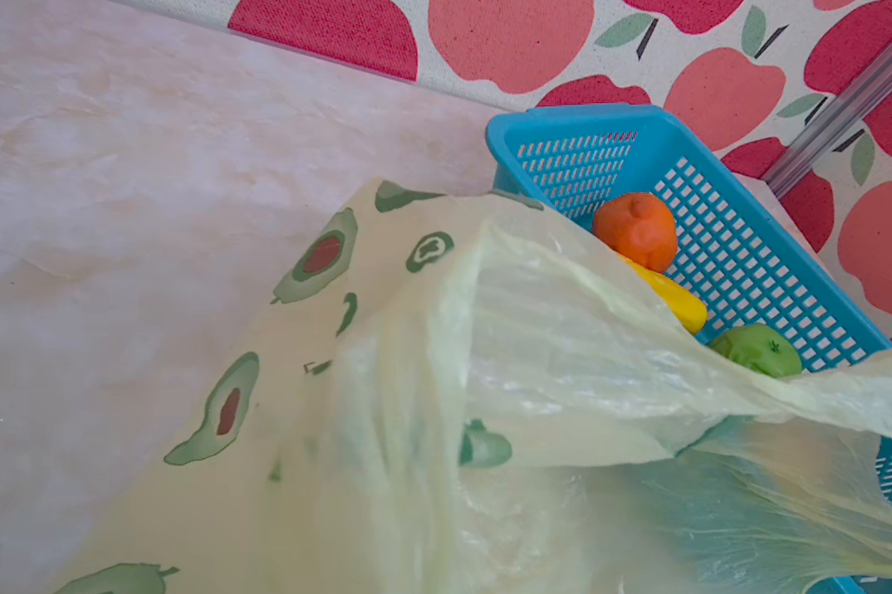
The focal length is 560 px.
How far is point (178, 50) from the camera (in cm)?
43.4
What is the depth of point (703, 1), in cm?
62.2
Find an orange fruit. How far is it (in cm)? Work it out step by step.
Location: (634, 224)
Endpoints: (606, 203), (677, 252)
Apparent size = √((677 − 606)² + (252 − 203)²) = 86 px
Real size ≈ 6.6 cm
Distance = focal length × real size ÷ apparent size = 560 × 6.6 ÷ 86 = 43.0 cm
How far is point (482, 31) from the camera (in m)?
0.578
